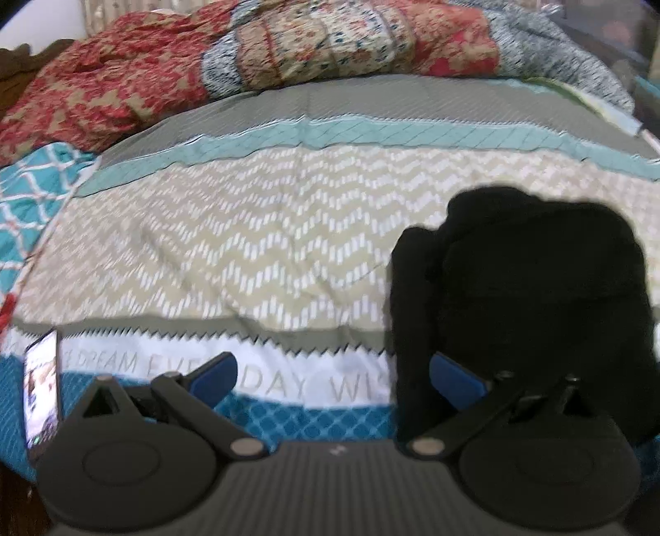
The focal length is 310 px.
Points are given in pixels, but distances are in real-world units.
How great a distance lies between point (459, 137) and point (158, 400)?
1.553ft

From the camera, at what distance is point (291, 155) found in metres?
0.380

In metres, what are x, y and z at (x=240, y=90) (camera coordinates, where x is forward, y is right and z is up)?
(0.525, -0.203, 0.401)

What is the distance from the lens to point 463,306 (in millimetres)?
154

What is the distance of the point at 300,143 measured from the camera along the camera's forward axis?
400mm

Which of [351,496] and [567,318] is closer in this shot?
[351,496]

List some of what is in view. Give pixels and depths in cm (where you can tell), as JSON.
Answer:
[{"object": "phone", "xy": [41, 396]}, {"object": "black pants", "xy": [524, 297], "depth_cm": 13.8}, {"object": "patterned bedspread", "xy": [256, 248], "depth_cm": 27.7}]

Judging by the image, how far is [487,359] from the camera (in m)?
0.138

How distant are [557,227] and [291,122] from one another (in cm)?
42.4

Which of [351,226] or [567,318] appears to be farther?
[351,226]

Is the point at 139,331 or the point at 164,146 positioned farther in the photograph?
the point at 164,146

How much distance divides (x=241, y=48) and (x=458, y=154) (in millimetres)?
506

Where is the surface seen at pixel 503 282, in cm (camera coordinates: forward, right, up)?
(14.5, 8.6, 0.1)

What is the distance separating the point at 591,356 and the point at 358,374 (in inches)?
6.00

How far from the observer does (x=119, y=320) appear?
23.9 centimetres

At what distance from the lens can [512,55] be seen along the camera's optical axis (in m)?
0.495

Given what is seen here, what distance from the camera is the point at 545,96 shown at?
1.673ft

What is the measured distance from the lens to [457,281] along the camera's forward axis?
0.160 meters
